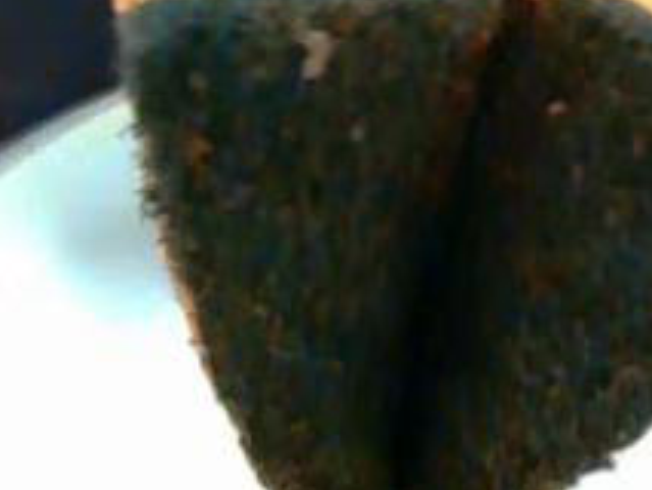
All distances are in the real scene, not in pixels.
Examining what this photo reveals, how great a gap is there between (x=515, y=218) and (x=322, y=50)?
0.019m

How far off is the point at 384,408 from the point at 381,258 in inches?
0.48

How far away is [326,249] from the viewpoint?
0.073 m

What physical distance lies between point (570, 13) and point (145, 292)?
10.1cm

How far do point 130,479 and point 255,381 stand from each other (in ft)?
0.297

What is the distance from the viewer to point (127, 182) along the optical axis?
0.156 metres

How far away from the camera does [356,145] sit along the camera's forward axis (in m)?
0.071

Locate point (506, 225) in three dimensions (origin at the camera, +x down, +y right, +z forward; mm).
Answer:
(-2, 14, 74)

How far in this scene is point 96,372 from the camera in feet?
0.516

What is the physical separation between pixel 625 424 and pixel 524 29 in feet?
0.100

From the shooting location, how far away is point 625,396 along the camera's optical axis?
0.073m

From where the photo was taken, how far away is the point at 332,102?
0.070m

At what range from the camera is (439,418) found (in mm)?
77

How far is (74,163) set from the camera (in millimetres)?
154

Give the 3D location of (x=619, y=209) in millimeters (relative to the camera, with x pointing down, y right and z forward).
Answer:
(-3, 21, 70)

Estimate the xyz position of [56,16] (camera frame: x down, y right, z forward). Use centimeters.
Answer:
(-3.5, -4.1, 15.2)

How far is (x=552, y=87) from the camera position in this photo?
2.82 inches
